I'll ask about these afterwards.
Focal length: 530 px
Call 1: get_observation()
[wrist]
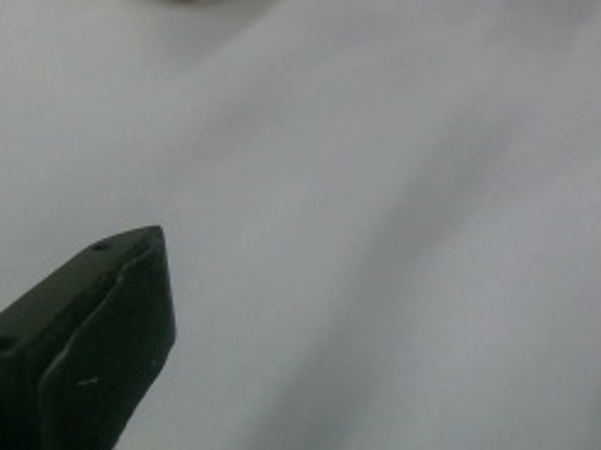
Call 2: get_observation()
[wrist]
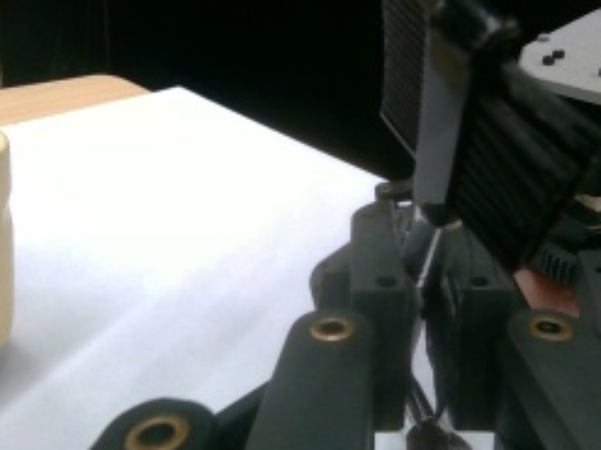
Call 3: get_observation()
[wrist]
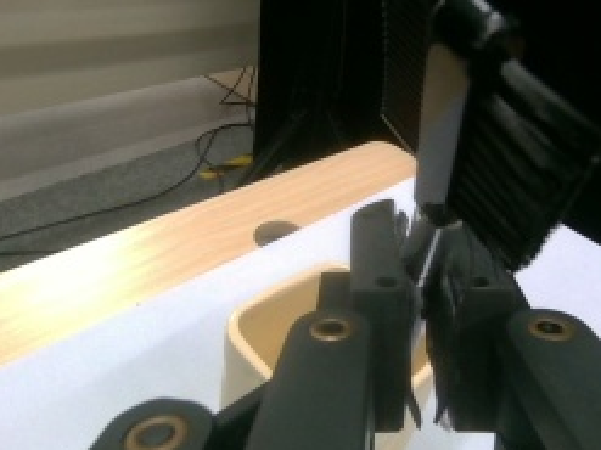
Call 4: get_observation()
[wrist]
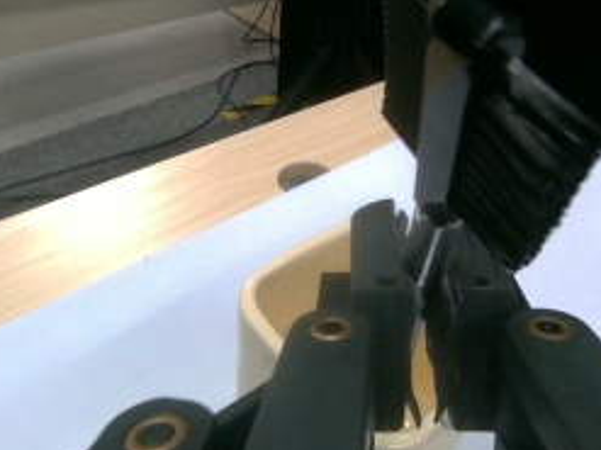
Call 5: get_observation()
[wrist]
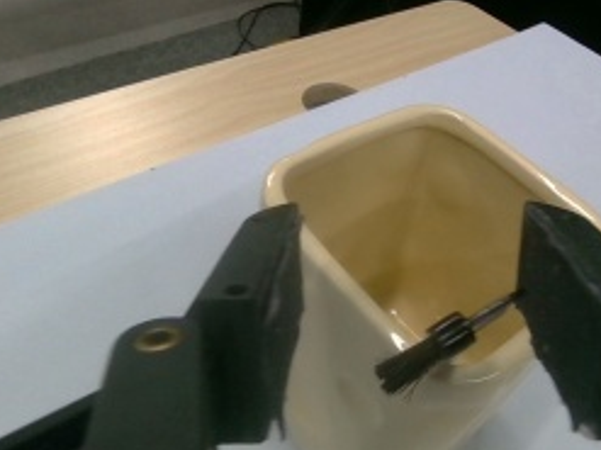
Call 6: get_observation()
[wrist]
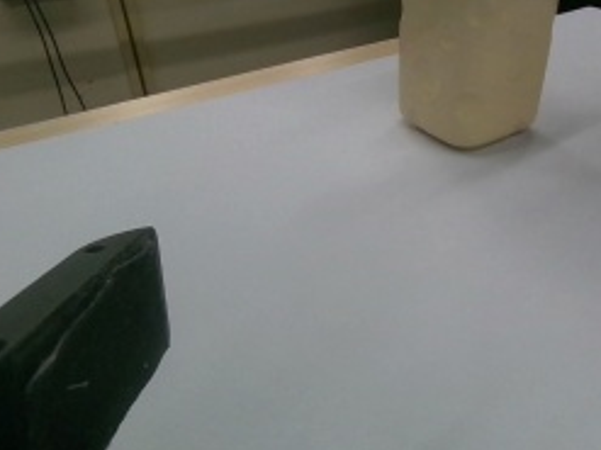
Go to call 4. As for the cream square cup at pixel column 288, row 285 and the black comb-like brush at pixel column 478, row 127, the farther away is the cream square cup.
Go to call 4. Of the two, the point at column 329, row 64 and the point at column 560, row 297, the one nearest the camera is the point at column 560, row 297.
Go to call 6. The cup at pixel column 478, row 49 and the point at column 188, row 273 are 8 inches apart.
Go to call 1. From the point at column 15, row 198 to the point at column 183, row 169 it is 2 inches.
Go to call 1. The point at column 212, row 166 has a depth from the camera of 8 inches.
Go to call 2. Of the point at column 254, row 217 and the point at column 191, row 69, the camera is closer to the point at column 254, row 217.
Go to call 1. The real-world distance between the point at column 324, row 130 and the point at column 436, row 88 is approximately 2 inches.
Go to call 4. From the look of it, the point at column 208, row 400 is 11 inches from the camera.
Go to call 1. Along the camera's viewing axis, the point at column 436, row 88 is 9 inches out.
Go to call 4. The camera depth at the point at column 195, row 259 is 13 inches.
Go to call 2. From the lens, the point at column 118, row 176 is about 17 inches away.
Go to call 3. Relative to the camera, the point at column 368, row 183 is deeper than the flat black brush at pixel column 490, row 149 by 21 inches.
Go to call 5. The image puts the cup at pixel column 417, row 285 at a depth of 9 inches.
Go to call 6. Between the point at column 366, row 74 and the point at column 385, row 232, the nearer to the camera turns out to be the point at column 385, row 232.
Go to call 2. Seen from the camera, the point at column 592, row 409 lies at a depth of 2 inches.
